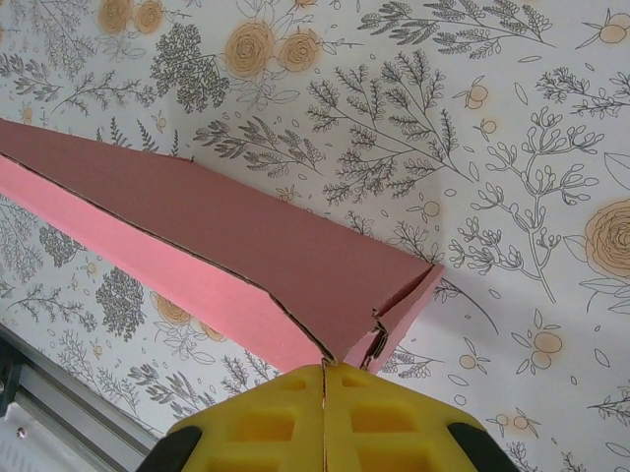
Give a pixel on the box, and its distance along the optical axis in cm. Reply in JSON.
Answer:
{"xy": [226, 236], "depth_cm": 15.1}

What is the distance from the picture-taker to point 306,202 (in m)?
0.256

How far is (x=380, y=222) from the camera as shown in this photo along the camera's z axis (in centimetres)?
23.7

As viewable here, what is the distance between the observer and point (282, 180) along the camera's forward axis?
0.263 m

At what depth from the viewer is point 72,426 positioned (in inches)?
13.60

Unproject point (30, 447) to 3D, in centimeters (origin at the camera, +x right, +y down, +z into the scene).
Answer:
(-27.5, 20.3, 36.4)

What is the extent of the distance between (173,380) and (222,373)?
0.048 metres

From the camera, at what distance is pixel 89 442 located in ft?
1.104

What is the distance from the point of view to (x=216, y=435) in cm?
6.1

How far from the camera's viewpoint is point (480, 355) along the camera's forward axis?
21.4cm

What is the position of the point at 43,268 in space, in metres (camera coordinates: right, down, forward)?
(-0.261, 0.032, 0.362)

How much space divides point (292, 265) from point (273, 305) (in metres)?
0.036

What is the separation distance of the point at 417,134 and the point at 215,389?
0.229 metres

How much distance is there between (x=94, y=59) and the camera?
336 mm

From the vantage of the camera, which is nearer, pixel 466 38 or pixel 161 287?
pixel 161 287

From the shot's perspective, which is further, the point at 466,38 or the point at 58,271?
the point at 58,271

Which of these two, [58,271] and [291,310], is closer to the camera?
[291,310]

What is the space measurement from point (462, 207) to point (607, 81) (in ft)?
0.307
